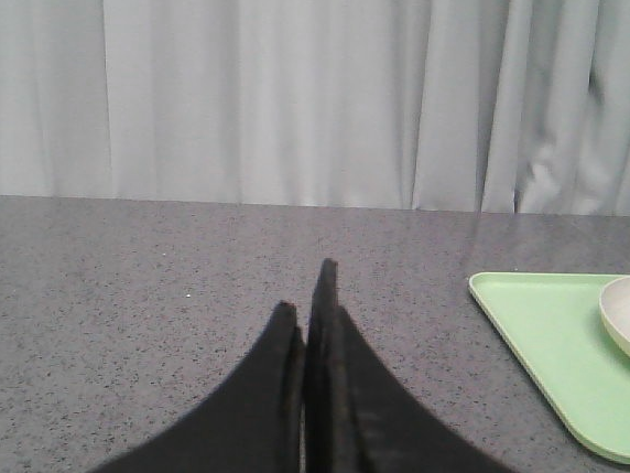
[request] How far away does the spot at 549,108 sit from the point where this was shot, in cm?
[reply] roughly 79.2 cm
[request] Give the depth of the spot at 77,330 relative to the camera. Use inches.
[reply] roughly 18.8 in
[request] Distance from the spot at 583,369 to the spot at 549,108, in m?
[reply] roughly 0.461 m
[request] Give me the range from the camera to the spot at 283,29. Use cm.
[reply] roughly 71.4 cm
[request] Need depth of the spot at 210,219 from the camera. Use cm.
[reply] roughly 73.9 cm
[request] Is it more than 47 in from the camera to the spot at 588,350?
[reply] no
